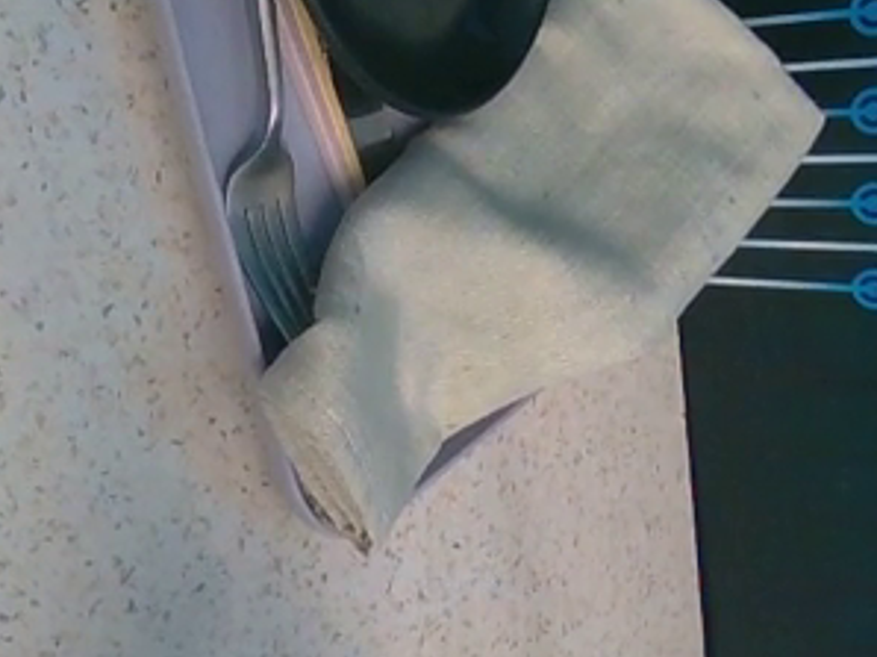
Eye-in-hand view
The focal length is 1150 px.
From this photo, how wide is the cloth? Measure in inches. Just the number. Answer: 3.9
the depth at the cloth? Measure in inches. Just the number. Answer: 14.1
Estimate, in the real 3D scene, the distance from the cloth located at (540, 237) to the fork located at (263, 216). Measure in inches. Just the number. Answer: 3.7
